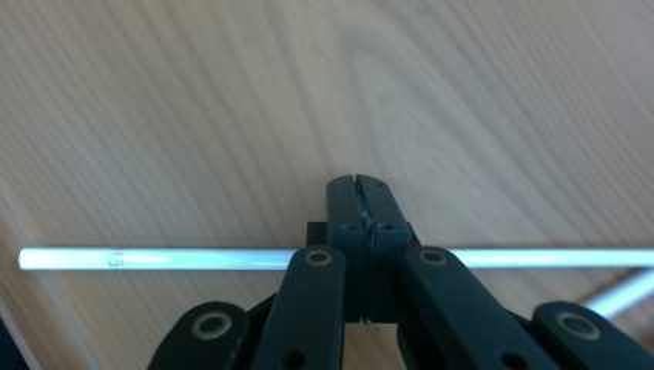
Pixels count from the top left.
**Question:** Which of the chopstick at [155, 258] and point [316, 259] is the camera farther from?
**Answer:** The more distant is the chopstick at [155, 258].

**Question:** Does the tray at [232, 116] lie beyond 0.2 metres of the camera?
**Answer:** No.

